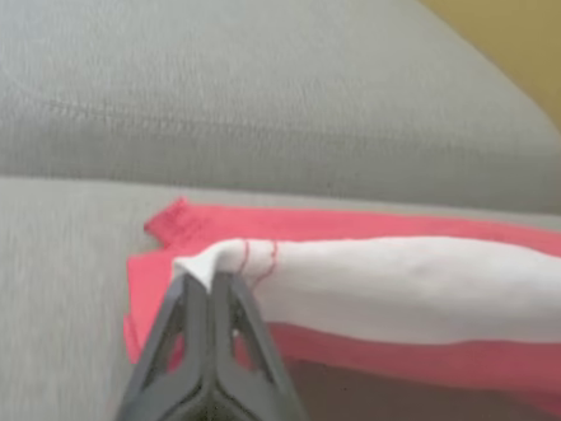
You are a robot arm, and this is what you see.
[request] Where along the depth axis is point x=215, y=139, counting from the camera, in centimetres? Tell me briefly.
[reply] 46.1 cm, roughly.
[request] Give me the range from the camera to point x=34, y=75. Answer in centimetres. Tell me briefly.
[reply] Looks like 43.6 cm.
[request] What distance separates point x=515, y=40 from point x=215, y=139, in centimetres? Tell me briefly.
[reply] Just about 46.0 cm.
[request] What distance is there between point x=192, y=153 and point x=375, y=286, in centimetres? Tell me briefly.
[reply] roughly 33.9 cm
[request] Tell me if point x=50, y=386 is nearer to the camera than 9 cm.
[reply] no
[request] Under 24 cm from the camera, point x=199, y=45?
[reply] no
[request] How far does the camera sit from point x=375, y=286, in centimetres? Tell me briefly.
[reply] Approximately 13.2 cm.
